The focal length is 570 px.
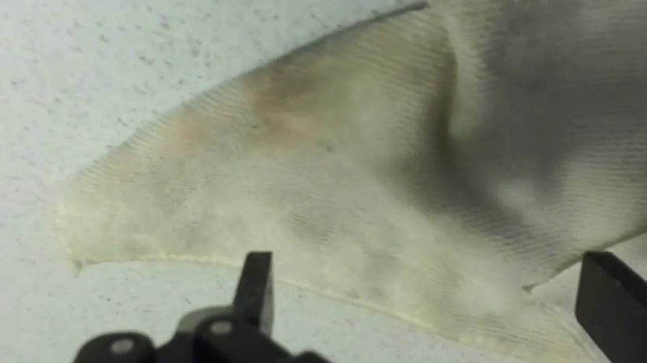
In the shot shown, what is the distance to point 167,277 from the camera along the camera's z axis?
0.287 meters

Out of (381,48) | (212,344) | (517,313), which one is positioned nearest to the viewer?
(212,344)

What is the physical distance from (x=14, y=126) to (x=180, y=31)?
9.6cm

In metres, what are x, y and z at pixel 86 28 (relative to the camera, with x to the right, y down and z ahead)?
(-0.081, -0.052, 0.194)

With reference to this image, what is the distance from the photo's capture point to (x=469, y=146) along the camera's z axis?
0.193 metres

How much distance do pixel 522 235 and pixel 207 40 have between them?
0.449ft

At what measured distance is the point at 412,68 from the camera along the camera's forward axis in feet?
0.591

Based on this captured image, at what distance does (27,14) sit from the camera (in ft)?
0.638

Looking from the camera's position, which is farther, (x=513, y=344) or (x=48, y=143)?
(x=513, y=344)

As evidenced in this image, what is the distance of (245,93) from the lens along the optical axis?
7.81 inches

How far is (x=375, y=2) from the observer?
16.8cm

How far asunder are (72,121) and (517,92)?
0.167 metres

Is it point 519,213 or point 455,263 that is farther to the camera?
point 455,263

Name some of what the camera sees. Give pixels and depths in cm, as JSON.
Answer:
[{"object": "towel", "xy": [296, 205], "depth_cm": 23.2}]

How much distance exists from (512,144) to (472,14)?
0.047 m

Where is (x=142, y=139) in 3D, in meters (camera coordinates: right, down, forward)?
(-0.071, -0.017, 0.222)

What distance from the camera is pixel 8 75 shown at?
0.214m

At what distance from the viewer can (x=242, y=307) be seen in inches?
4.92
